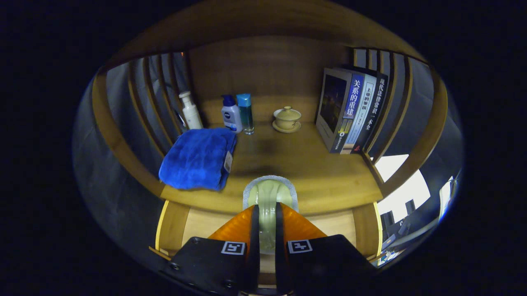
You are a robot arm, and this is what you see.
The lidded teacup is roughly 0.075 m across.
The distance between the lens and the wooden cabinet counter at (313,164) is 0.319 m.
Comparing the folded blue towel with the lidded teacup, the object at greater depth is the lidded teacup.
